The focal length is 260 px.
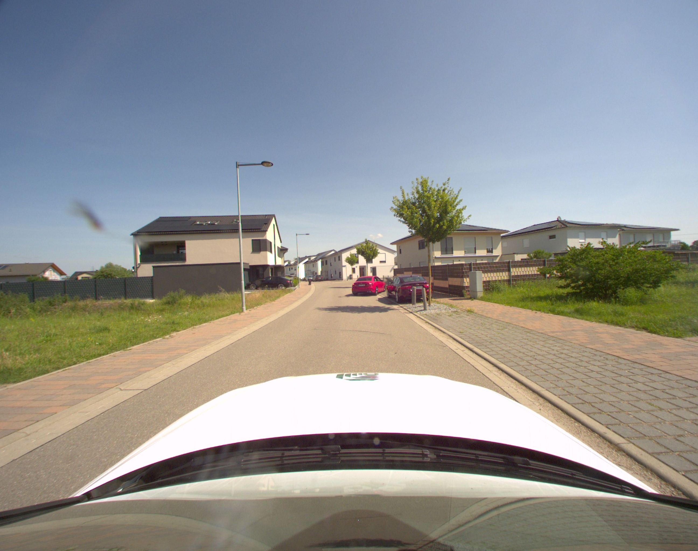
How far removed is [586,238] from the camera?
33.2 meters

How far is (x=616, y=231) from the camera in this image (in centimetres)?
3433

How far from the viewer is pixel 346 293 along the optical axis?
22.1 m

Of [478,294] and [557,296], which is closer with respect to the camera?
[557,296]

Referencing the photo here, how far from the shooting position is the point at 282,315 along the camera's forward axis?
10.3 m

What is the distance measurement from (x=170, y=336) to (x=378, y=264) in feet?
178

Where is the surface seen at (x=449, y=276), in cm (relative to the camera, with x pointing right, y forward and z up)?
(582, 1593, -14)

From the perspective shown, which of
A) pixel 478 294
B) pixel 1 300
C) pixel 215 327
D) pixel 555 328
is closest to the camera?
pixel 555 328

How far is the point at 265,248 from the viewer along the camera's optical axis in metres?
28.7

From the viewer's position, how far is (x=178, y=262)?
90.4ft

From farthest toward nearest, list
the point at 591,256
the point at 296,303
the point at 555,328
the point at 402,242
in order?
1. the point at 402,242
2. the point at 296,303
3. the point at 591,256
4. the point at 555,328

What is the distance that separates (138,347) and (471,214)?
11763mm

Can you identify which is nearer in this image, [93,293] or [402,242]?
[93,293]

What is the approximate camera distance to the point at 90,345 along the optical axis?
19.0 ft

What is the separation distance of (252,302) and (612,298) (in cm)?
1489

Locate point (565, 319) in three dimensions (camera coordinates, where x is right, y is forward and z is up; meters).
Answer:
(5.58, 6.90, -1.19)

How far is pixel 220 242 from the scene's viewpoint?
28.1 meters

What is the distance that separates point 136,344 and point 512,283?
16.2 meters

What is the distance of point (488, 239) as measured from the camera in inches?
1285

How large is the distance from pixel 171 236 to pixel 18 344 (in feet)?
81.1

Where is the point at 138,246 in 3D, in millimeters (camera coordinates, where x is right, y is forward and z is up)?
(-22593, 27396, 2895)

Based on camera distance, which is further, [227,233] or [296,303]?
[227,233]

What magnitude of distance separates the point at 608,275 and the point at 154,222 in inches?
1500
